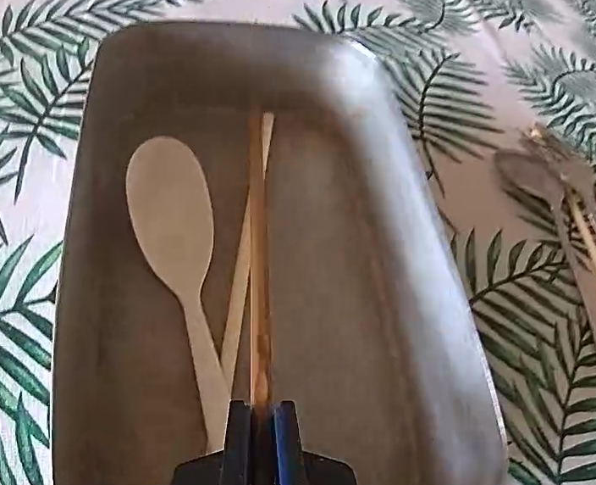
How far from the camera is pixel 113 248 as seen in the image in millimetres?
195

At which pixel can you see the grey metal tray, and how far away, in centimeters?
(229, 34), 22.0 centimeters

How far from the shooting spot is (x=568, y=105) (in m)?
0.356

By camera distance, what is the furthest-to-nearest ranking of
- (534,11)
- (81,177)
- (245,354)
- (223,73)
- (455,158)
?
(534,11) > (455,158) > (223,73) > (245,354) > (81,177)

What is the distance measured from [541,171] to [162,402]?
24.4 centimetres

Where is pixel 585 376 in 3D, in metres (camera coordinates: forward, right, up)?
(0.217, 0.139, -0.061)

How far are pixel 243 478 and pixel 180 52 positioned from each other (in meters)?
0.190

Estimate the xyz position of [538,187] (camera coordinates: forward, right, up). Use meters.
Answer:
(0.275, 0.137, 0.033)

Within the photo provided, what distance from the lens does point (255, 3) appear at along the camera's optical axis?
0.332 metres

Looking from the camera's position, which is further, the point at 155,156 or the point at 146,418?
the point at 155,156

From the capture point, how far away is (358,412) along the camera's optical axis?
0.183 meters

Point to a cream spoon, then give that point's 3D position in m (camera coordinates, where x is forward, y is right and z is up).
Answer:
[170,212], at (0.197, -0.049, 0.012)

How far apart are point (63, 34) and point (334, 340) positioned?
0.241 meters

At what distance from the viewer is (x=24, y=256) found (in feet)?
0.623

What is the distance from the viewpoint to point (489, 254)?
0.245 m

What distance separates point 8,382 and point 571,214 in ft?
0.987

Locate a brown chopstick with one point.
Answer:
(259,263)

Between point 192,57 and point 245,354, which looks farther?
point 192,57

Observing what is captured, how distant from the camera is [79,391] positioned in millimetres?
152

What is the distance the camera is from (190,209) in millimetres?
199
